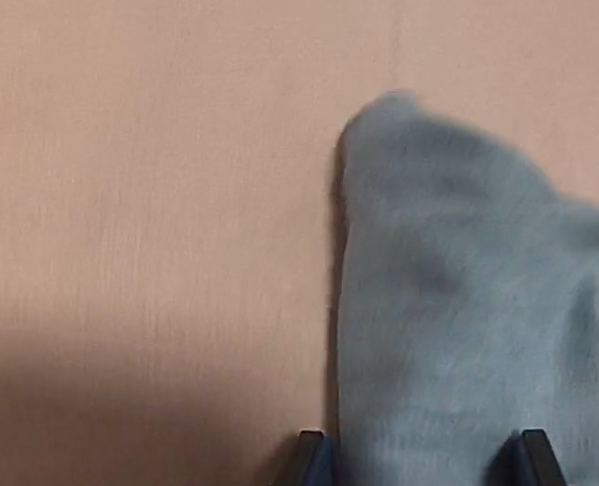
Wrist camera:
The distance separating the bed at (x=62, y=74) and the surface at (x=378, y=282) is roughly 10.3 centimeters.
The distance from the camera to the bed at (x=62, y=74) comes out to 14.2 centimeters.
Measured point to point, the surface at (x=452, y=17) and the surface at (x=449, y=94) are 4.6 centimeters apart.
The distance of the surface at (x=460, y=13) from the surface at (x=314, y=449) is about 17.5 centimeters.
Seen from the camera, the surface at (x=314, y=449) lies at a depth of 10.4 centimeters.
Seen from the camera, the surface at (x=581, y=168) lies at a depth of 18.2 centimeters.
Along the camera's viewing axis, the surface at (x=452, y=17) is 20.1 centimeters out.
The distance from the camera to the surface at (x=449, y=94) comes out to 17.8 centimeters.
